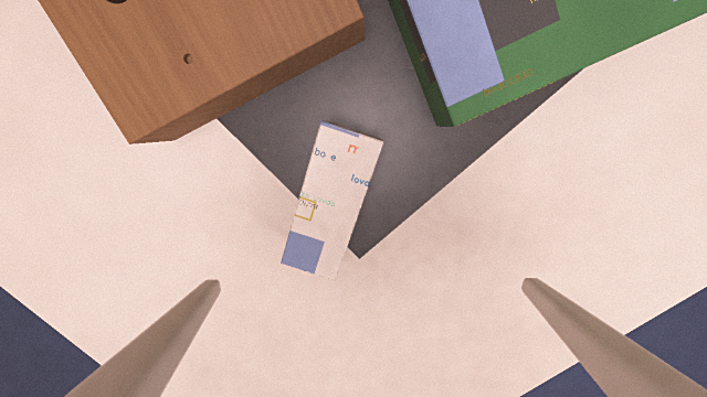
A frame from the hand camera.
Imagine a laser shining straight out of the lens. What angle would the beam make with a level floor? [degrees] 75
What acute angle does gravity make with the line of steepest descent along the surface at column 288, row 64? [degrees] 1
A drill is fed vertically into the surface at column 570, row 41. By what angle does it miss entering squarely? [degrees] 0
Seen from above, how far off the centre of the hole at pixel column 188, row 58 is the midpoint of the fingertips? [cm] 13
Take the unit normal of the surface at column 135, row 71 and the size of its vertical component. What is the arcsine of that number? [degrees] 90
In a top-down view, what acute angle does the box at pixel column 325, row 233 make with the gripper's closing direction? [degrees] 72
